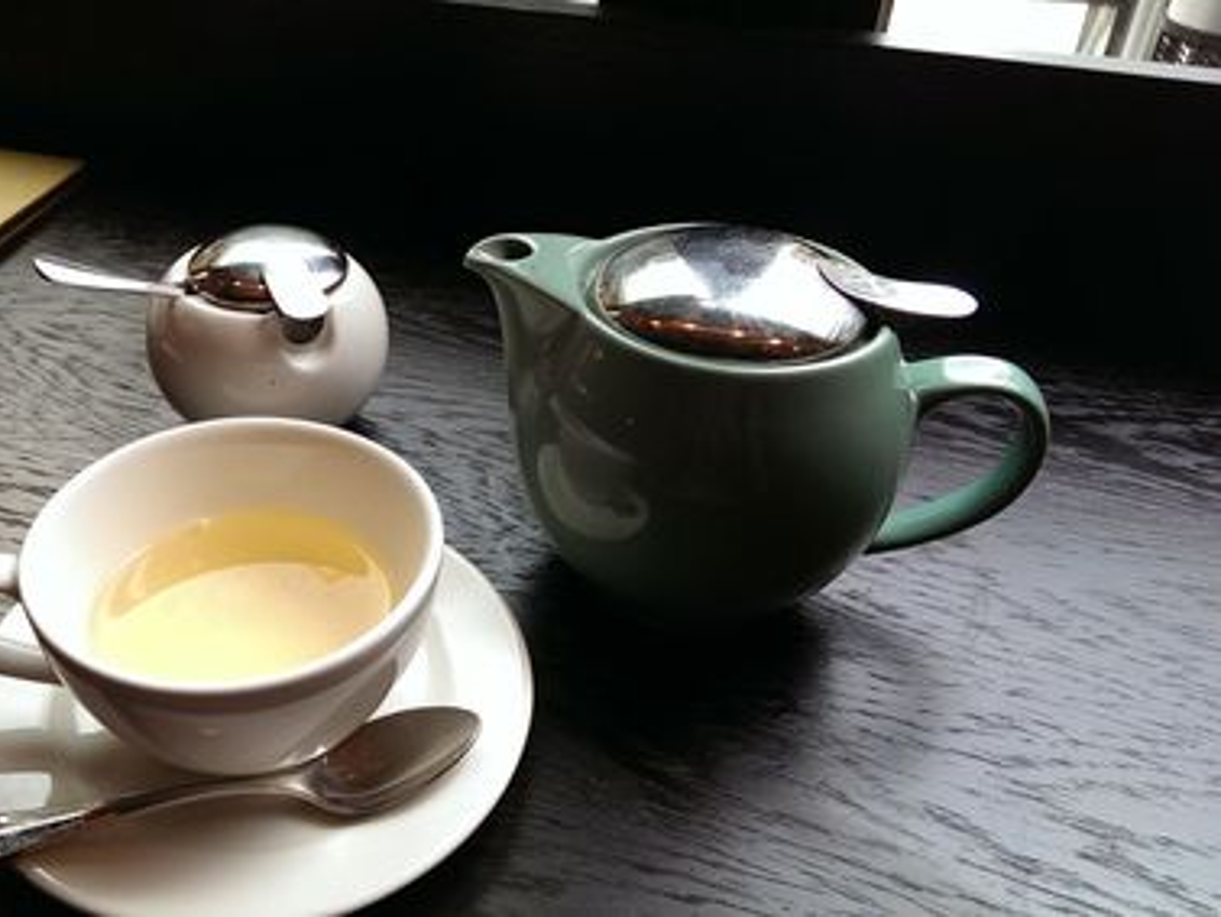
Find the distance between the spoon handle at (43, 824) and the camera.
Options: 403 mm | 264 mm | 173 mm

403 mm

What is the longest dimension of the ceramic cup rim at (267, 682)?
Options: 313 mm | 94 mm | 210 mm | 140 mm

94 mm

